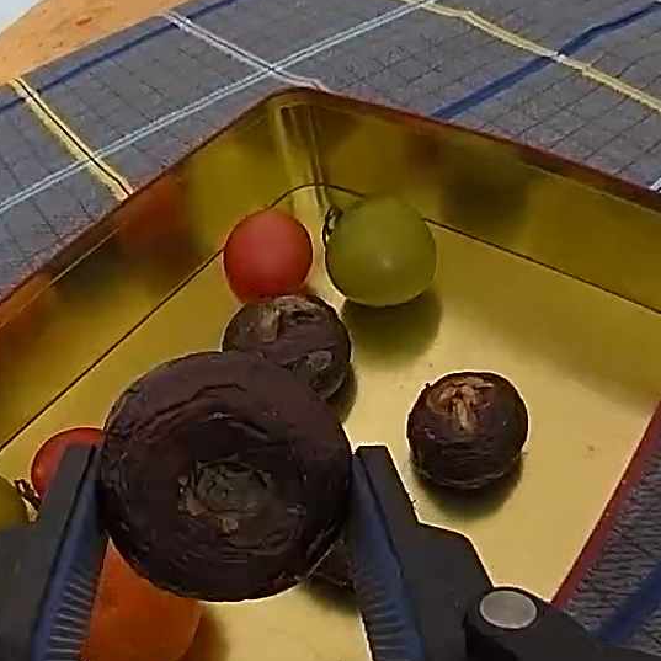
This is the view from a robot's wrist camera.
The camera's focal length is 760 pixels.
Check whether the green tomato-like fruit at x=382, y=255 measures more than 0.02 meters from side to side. yes
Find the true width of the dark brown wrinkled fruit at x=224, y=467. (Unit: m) roughly 0.038 meters
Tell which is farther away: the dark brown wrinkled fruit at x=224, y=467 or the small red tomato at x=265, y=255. the small red tomato
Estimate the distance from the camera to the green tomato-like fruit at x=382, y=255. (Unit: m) roughly 0.238 meters
